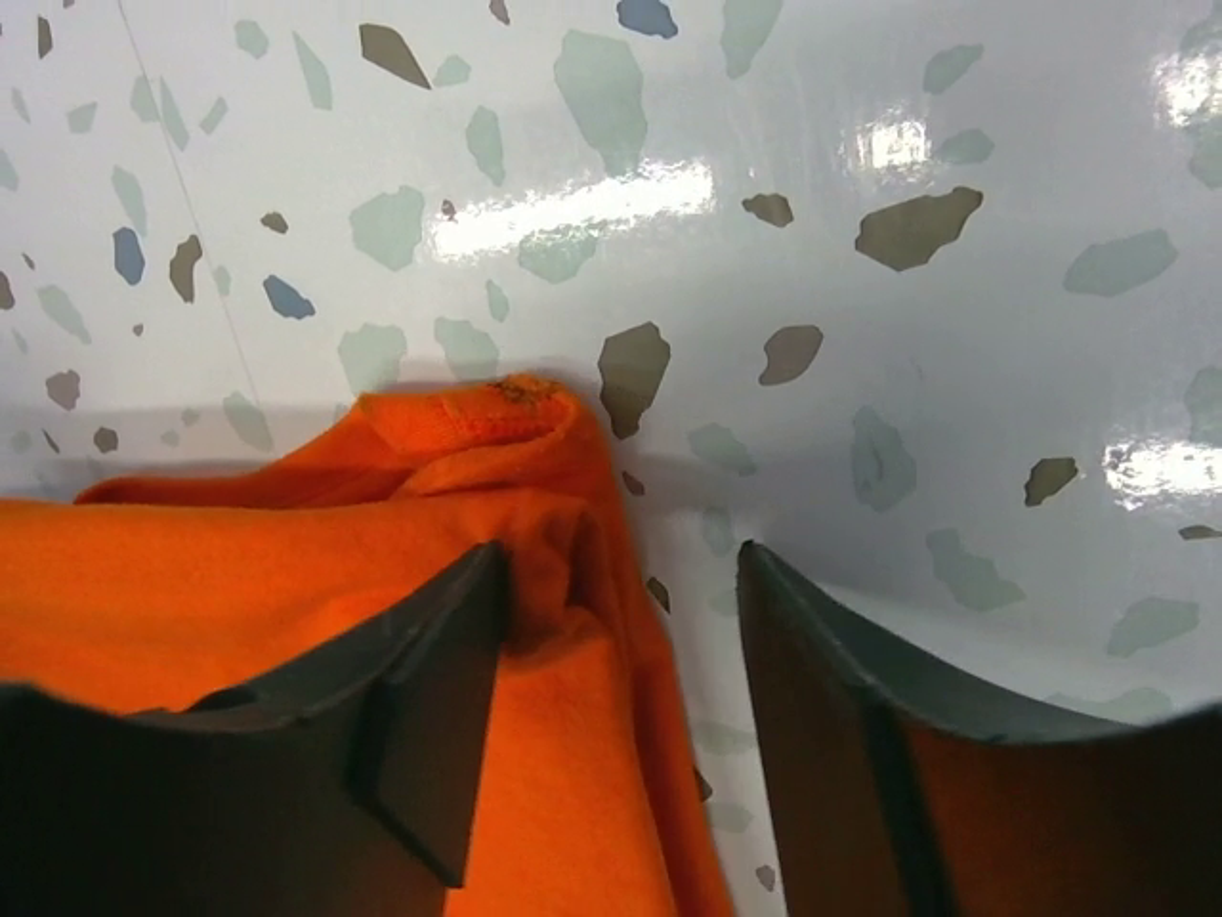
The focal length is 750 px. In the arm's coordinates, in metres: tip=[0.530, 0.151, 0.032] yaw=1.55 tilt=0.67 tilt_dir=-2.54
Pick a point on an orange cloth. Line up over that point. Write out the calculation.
Orange cloth: at (159, 593)
Going straight down, the gripper lands at: (640, 539)
Error right in the image ≈ -0.113 m
Error up in the image ≈ -0.021 m
Image right, in the arm's axes = (cos(yaw), sin(yaw)) = (cos(1.55), sin(1.55)) = (0.021, 1.000)
Image up, in the arm's axes = (-sin(yaw), cos(yaw)) = (-1.000, 0.021)
Move = error right · image right + error up · image up = -0.113 · (0.021, 1.000) + (-0.021) · (-1.000, 0.021) = (0.019, -0.113) m
Goal = tip + move = (0.530, 0.151) + (0.019, -0.113) = (0.549, 0.038) m
Distance to move = √(0.019² + (-0.113)²) = 0.115 m
Lined up before the move (within 0.02 m)? 0.115 ≥ 0.02, so no
